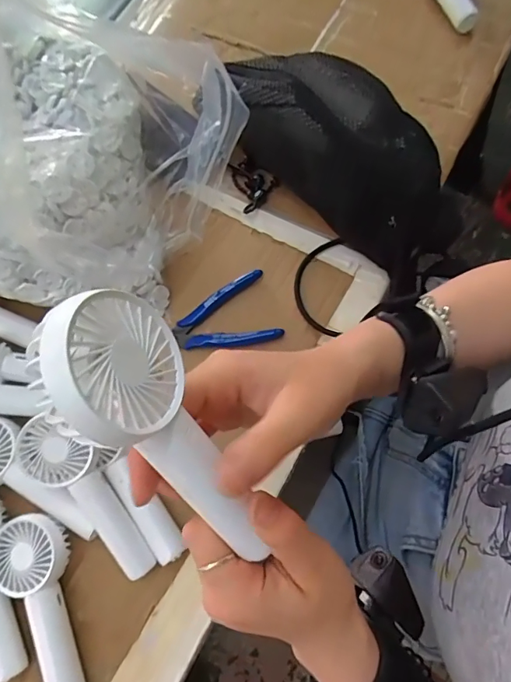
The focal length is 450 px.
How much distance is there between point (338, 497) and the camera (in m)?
0.486

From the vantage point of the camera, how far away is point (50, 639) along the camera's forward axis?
343 millimetres

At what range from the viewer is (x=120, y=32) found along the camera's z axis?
1.274 feet

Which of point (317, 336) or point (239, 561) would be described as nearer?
point (239, 561)

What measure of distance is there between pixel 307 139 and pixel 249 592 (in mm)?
348

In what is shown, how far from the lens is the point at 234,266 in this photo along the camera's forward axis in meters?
0.444

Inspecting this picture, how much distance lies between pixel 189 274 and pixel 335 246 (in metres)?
0.143

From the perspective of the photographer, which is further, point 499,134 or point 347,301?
point 499,134

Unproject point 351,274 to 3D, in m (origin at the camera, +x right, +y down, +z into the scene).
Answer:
(0.091, -0.063, 0.421)

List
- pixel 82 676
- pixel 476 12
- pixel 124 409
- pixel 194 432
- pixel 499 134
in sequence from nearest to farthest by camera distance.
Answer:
1. pixel 124 409
2. pixel 194 432
3. pixel 82 676
4. pixel 476 12
5. pixel 499 134

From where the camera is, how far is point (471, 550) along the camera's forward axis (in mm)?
244

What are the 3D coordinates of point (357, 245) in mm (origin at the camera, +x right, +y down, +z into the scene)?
(96, -90, 417)

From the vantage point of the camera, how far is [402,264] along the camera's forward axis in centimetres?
40.5

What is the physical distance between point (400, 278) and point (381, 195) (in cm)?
7.6

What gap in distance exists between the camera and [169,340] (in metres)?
0.194

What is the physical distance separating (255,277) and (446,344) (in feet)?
0.631

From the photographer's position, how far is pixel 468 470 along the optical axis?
10.65 inches

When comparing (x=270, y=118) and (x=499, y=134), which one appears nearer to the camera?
(x=270, y=118)

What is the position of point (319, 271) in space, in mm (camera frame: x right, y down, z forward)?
(62, -67, 426)

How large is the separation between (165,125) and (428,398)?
344 millimetres

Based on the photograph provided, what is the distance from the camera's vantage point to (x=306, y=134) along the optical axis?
1.283ft

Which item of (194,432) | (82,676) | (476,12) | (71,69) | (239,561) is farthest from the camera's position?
(476,12)

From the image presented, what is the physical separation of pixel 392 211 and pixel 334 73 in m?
0.157
